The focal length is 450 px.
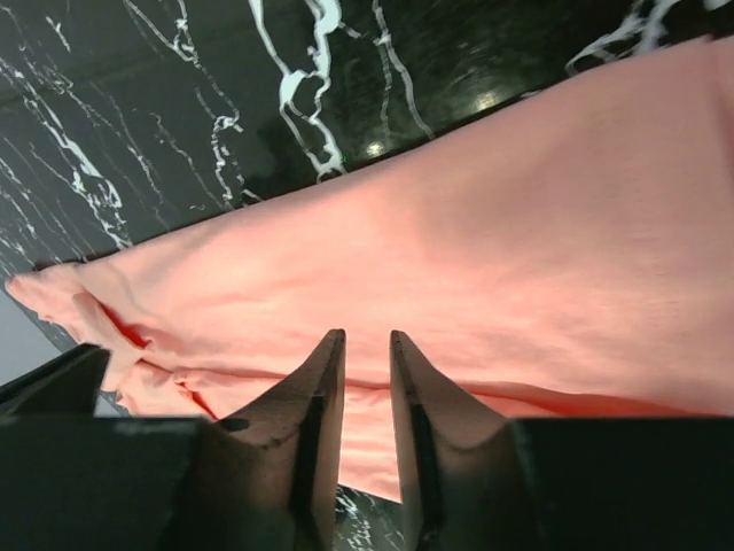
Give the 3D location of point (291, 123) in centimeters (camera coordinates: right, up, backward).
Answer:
(-3.1, 6.1, -17.3)

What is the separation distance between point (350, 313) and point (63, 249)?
0.328 meters

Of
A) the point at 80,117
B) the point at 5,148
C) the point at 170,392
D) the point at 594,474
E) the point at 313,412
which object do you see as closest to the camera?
the point at 594,474

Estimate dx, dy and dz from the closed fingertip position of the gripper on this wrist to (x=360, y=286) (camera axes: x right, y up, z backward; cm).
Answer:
(-0.3, 1.7, -5.7)

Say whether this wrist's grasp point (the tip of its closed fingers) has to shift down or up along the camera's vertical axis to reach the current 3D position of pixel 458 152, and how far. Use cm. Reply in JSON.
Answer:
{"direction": "up", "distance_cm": 6.0}

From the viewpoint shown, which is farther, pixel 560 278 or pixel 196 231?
pixel 196 231

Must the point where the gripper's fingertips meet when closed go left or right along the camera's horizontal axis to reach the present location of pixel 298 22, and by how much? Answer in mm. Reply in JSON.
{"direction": "left", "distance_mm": 22}

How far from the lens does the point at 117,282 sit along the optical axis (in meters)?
0.359

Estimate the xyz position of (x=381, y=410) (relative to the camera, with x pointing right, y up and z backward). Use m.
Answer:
(0.006, -0.074, -0.257)

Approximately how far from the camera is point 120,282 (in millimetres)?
356

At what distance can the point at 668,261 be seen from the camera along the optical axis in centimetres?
12.8

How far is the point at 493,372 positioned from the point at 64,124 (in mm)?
281

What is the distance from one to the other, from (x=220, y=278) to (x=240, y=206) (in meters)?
0.059

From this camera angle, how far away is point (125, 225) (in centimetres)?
30.4

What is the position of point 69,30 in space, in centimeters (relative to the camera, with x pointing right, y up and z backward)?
(-14.3, 11.8, -21.0)

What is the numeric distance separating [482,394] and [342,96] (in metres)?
0.140

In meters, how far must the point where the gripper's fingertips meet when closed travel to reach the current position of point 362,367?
0.096

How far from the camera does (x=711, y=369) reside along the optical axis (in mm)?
139

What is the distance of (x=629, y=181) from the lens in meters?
0.121

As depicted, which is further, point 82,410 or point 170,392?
point 170,392

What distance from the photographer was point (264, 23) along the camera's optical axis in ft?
0.500

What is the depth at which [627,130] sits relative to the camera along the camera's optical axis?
0.114 metres

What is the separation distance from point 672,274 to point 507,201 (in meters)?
0.052

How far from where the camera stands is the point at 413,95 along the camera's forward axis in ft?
0.461

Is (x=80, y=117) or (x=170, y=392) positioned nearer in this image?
(x=80, y=117)

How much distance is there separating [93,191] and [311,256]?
0.188 metres

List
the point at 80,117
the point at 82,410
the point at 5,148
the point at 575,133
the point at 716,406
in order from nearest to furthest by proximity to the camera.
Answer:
the point at 575,133 < the point at 716,406 < the point at 80,117 < the point at 82,410 < the point at 5,148
